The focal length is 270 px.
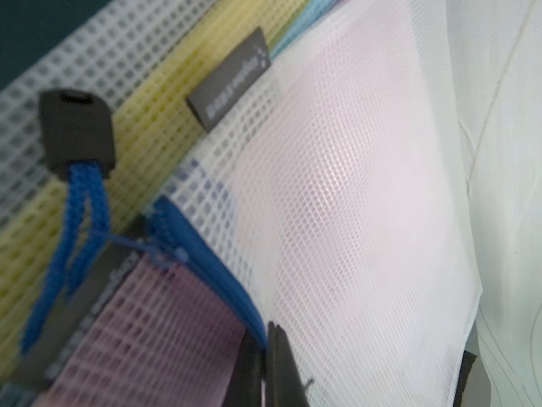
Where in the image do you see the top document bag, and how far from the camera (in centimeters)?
(344,209), 12.4 centimeters

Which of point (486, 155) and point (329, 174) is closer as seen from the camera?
point (329, 174)

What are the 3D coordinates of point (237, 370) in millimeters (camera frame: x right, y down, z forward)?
(-9, 43, 75)

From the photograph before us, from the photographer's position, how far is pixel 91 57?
0.059 m

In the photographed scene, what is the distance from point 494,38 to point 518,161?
0.104 metres

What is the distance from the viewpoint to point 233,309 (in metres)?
0.079

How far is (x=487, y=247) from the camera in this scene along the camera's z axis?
1.004 feet

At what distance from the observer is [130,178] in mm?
67

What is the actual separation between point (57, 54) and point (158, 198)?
3.6 centimetres

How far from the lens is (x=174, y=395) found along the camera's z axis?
82 mm

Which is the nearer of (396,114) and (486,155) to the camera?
(396,114)

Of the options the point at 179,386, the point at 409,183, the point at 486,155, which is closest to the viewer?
the point at 179,386

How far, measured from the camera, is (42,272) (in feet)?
0.191

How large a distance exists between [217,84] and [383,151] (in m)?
0.096

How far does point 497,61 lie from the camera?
0.198m

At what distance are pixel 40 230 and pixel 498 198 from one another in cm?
34.5

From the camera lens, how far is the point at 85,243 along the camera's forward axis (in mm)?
63

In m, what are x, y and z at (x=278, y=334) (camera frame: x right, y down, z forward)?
(0.003, 0.041, 0.089)
